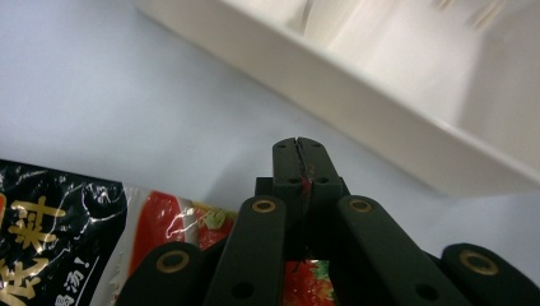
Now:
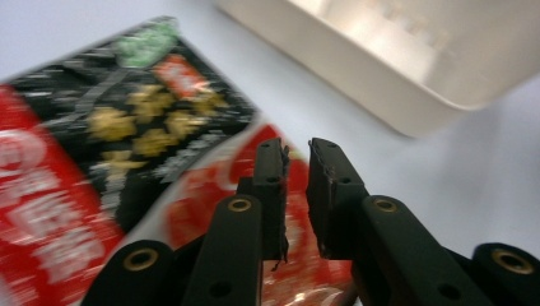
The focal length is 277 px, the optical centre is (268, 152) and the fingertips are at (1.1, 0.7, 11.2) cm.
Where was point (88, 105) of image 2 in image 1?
out of view
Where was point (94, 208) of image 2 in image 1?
out of view
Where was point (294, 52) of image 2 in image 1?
[265, 80]
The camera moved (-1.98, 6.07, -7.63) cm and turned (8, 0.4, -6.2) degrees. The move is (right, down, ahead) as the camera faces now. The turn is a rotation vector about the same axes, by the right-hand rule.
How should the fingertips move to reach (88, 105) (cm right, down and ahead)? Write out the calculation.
In image 1: out of view, so can't triangulate
Depth ≈ 15.1 cm
Right of the camera = (x - centre x) × depth / focal length = (88 - 268) × 15.1 / 277 = -9.8 cm
Down from the camera = (y - centre y) × depth / focal length = (105 - 152) × 15.1 / 277 = -2.6 cm
From the fingertips = (right, down, depth) - fingertips = (-9.8, -2.6, 15.1) - (1.1, 0.7, 11.2) = (-10.9, -3.3, 3.9) cm
Between the fingers? no
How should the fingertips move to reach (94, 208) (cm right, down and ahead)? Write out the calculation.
In image 1: out of view, so can't triangulate
Depth ≈ 12.8 cm
Right of the camera = (x - centre x) × depth / focal length = (94 - 268) × 12.8 / 277 = -8.0 cm
Down from the camera = (y - centre y) × depth / focal length = (208 - 152) × 12.8 / 277 = 2.6 cm
From the fingertips = (right, down, depth) - fingertips = (-8.0, 2.6, 12.8) - (1.1, 0.7, 11.2) = (-9.1, 1.9, 1.6) cm
Between the fingers? no
